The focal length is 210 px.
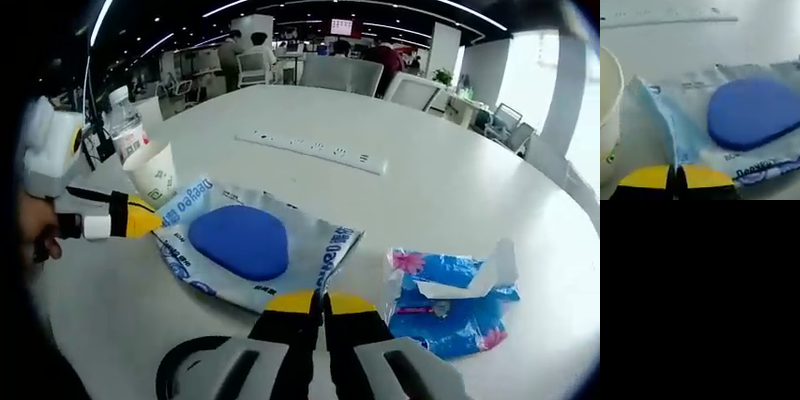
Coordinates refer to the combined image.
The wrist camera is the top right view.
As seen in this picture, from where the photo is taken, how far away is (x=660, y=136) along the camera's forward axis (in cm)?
16.5

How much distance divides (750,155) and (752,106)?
48 millimetres

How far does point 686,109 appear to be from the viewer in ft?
0.584

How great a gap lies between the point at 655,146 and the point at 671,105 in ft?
0.125

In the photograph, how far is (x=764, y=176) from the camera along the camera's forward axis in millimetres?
146

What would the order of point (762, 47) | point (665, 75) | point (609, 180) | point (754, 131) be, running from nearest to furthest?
point (609, 180), point (754, 131), point (665, 75), point (762, 47)

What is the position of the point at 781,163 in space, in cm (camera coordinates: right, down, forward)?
(6.6, 5.3, 15.4)

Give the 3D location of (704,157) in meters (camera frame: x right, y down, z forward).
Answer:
(0.004, 0.043, 0.151)

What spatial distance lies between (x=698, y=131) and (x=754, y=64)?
4.47 inches

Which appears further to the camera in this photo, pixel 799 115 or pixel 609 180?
pixel 799 115

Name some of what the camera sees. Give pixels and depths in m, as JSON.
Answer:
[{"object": "white power strip", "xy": [646, 19], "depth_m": 0.278}, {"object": "flat silver-and-blue pouch", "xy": [754, 113], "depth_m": 0.182}]

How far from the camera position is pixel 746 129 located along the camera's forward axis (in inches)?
6.67

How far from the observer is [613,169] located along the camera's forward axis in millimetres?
140

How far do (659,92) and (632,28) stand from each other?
13.2 cm

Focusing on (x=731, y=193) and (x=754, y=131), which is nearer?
(x=731, y=193)

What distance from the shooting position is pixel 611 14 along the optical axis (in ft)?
0.919

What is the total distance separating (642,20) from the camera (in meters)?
0.276

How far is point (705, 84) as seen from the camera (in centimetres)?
19.9
